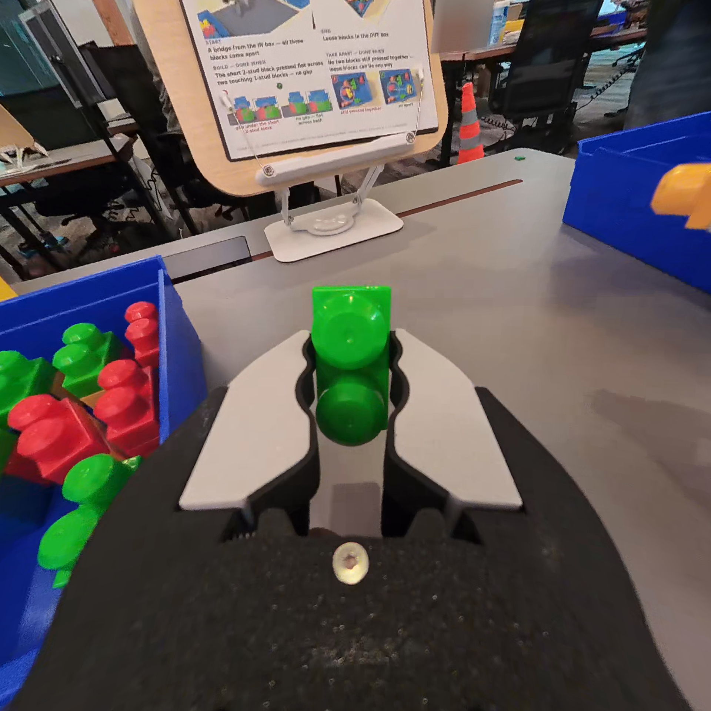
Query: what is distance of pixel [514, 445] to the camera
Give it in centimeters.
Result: It's roughly 7.4 cm from the lens.
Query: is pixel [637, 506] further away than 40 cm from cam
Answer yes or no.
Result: no
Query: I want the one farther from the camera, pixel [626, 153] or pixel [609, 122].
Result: Pixel [609, 122] lies farther out.
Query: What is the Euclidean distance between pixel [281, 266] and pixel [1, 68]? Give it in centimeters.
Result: Around 620.5 cm, point to point.
